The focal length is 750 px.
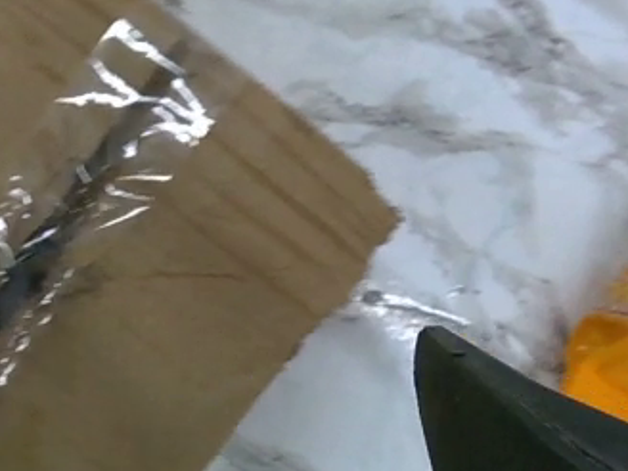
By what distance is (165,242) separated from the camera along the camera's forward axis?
0.736 ft

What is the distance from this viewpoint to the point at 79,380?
0.717 ft

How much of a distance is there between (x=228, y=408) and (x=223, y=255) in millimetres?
45

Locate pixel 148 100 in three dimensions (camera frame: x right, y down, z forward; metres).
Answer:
(-0.051, -0.041, 0.228)

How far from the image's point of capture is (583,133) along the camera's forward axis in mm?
417

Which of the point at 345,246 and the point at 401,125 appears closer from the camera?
the point at 345,246

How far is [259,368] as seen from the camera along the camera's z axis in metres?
0.221

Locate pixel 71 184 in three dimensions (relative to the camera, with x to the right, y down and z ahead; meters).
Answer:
(-0.074, -0.016, 0.224)

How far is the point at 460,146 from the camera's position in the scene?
0.414 m

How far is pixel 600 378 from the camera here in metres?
0.364

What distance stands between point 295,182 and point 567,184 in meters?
0.233

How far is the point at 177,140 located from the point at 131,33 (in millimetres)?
37

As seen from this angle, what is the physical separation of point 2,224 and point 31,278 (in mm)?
19

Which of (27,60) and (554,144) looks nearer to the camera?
(27,60)

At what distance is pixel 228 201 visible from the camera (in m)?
0.226

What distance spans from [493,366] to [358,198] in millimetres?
113

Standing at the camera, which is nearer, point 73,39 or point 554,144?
point 73,39

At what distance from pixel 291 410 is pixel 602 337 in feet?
0.511

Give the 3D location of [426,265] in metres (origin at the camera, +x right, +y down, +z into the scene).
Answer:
(0.058, 0.016, 0.408)

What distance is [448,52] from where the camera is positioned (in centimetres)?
41.8

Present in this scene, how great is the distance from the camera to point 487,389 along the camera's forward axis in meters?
0.112
